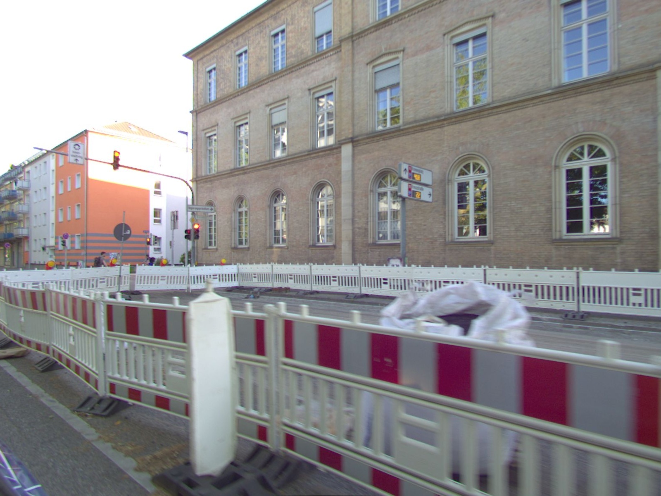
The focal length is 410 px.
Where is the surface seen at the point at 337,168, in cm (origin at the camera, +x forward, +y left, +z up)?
(1763, -31, 329)

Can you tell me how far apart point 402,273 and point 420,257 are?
2.20 meters

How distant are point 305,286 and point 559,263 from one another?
8.39 m

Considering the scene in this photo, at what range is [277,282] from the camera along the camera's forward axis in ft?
54.0

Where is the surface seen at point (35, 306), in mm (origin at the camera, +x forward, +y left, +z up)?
(5610, 4039, -785)

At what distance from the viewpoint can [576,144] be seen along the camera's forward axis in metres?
11.6

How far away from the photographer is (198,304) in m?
13.4

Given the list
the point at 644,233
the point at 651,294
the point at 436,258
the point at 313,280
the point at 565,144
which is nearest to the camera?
the point at 651,294

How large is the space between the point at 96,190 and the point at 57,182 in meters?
9.14

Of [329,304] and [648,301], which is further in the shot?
[329,304]

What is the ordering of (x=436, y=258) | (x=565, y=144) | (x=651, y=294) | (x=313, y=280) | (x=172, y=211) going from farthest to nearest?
(x=172, y=211) → (x=313, y=280) → (x=436, y=258) → (x=565, y=144) → (x=651, y=294)

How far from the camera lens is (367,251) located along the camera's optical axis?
1614cm

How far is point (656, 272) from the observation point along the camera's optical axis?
10.3 meters

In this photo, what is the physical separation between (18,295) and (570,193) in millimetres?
12891

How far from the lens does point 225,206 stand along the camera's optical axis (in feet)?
75.6

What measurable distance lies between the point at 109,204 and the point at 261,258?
23740 millimetres

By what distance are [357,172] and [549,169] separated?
22.9 ft

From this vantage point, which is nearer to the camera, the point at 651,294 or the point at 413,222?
the point at 651,294

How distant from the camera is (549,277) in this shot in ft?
32.7

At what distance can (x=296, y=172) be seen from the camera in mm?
19262

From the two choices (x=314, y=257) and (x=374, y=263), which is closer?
(x=374, y=263)

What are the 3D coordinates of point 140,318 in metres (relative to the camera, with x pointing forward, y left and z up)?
(10.36, 4.79, -1.72)

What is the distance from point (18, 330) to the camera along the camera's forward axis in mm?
6241
